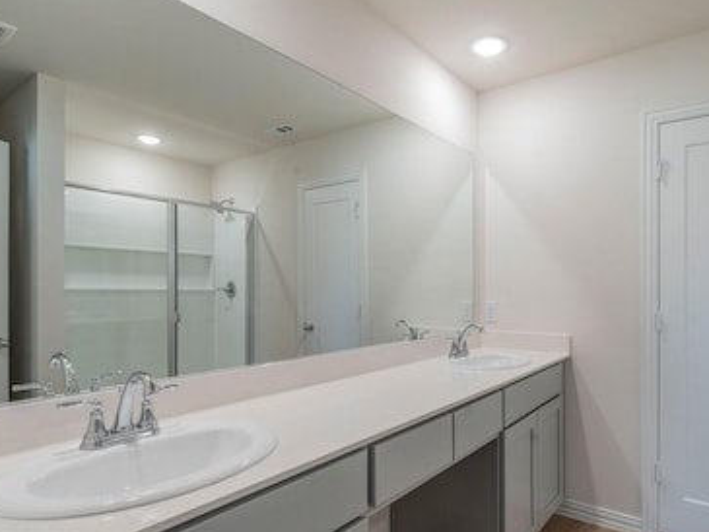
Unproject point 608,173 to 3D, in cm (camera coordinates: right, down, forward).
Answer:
(129, -46, 223)

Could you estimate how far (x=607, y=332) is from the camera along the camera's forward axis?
218cm

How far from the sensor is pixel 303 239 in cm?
192

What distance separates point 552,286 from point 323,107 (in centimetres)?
144

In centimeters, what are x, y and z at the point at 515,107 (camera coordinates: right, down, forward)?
(93, -88, 262)

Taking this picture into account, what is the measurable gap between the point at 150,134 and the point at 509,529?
6.22 ft

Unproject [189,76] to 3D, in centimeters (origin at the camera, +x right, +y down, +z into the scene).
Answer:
(-47, -56, 160)

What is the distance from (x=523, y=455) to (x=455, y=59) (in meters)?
1.96

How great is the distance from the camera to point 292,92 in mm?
1838

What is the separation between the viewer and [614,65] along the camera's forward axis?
2272mm

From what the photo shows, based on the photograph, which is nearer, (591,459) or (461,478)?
(461,478)

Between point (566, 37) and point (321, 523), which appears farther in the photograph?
point (566, 37)

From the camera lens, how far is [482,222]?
271cm

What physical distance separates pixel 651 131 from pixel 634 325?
94cm

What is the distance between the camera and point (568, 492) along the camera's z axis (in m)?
2.26

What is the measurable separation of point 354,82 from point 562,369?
1.68m

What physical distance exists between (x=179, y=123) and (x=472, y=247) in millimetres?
1654

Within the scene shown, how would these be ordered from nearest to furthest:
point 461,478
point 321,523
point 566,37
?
point 321,523, point 461,478, point 566,37

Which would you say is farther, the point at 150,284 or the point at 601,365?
the point at 601,365

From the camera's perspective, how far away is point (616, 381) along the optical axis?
2.14m

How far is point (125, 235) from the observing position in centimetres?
149

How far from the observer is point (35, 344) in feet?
4.21

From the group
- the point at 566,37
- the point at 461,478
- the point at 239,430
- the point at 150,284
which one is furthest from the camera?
the point at 566,37
